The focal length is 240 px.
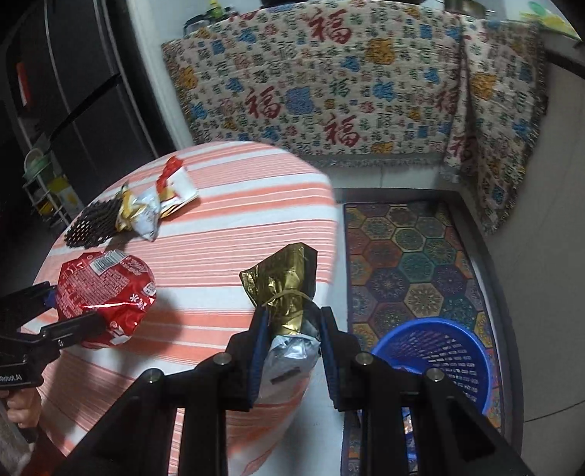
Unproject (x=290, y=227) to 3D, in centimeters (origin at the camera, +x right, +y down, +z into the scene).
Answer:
(-0.2, -1.1, 25.9)

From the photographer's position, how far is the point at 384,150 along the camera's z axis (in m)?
0.708

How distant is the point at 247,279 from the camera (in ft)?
0.497

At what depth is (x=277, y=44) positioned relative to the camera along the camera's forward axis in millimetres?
501

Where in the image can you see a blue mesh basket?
(435, 350)

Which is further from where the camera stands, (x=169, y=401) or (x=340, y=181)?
(x=340, y=181)

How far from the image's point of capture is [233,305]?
199 millimetres

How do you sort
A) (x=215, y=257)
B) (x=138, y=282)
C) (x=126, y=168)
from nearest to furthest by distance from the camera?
(x=138, y=282)
(x=215, y=257)
(x=126, y=168)

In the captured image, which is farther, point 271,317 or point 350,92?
point 350,92

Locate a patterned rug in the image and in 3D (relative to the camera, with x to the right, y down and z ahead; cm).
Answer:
(408, 261), at (37.8, 7.4, 70.4)

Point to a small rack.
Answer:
(41, 186)

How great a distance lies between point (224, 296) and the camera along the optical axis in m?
0.208

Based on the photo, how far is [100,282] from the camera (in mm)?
148

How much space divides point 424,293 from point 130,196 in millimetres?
748

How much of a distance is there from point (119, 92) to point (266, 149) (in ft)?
2.257

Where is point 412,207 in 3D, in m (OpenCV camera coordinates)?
(0.487, -0.129, 0.868)

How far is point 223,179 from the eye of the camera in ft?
1.162

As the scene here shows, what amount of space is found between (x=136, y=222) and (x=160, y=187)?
0.078m

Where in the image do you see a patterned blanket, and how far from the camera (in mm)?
(335, 79), 565 mm

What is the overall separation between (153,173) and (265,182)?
306 millimetres

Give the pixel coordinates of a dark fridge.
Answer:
(64, 79)

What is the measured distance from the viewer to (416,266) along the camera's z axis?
2.256 feet
